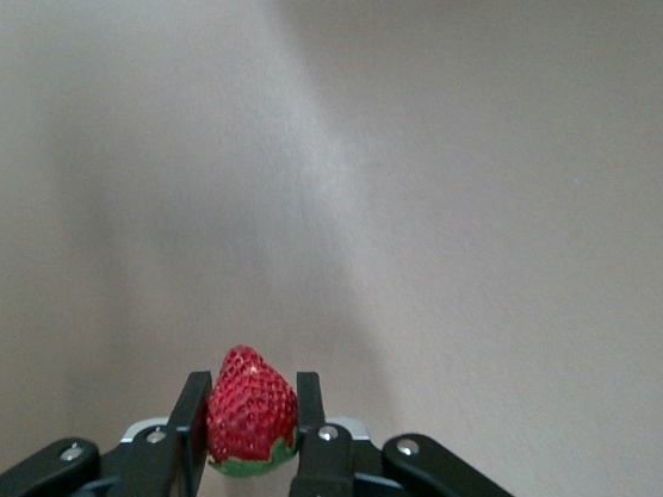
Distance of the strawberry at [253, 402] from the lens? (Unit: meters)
0.130 meters

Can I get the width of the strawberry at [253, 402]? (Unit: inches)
1.0 inches

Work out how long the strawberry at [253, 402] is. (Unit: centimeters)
3.9 centimeters

